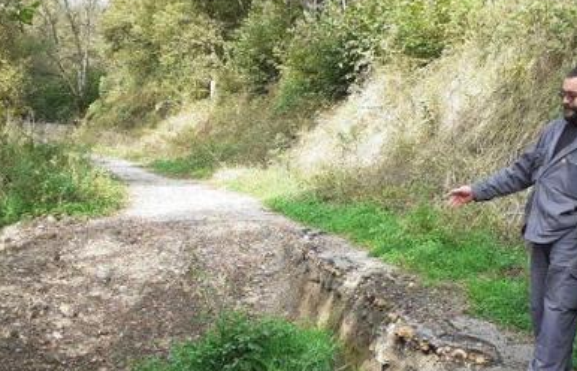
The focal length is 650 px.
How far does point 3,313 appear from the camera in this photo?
24.7ft

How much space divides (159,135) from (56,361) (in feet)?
63.2

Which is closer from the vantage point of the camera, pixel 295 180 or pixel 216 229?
pixel 216 229

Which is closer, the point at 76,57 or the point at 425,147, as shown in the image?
the point at 425,147

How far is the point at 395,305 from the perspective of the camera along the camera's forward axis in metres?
5.64

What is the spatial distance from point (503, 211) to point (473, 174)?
1.11 metres

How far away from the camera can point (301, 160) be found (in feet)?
45.3

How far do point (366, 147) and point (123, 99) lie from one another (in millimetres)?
23320

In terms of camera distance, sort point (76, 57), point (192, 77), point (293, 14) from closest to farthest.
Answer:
point (293, 14)
point (192, 77)
point (76, 57)

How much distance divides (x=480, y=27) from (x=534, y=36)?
5.47ft

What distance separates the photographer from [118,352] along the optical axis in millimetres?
6892

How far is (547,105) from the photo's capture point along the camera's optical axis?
8355mm

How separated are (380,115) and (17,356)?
7.92m

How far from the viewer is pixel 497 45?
997 centimetres

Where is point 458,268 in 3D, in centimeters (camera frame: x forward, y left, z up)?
(641, -172, -84)

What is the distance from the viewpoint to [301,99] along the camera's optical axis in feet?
53.8

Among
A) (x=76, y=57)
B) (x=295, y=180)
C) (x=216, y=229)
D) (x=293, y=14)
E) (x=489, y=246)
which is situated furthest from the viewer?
(x=76, y=57)

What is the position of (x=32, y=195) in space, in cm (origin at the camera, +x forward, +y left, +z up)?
(1116, 427, -18)

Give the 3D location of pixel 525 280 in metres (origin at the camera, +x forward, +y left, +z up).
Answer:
(5.85, -2.21, -0.88)

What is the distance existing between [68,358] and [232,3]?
17.1 m

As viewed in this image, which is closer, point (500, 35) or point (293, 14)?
point (500, 35)

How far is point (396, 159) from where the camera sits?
35.4ft

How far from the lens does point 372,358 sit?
17.4 feet
